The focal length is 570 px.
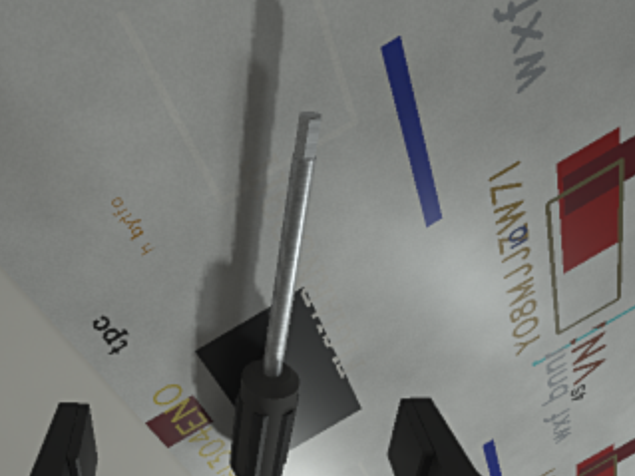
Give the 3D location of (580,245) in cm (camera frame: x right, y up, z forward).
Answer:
(8.7, -0.4, 22.2)

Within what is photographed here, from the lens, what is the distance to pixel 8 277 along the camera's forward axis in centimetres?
13.0

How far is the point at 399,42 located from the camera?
14.9 centimetres

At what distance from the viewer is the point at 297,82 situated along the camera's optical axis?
5.54 inches

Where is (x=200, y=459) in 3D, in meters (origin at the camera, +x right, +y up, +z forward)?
(-0.041, -0.077, 0.192)

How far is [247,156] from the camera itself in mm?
144

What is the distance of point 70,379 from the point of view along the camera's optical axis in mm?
153

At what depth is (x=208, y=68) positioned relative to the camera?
12.9 cm

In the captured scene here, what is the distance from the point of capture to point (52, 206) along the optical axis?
0.125m

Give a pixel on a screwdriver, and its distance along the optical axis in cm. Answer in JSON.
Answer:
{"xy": [269, 375], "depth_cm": 16.9}

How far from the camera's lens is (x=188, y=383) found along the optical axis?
0.172 metres
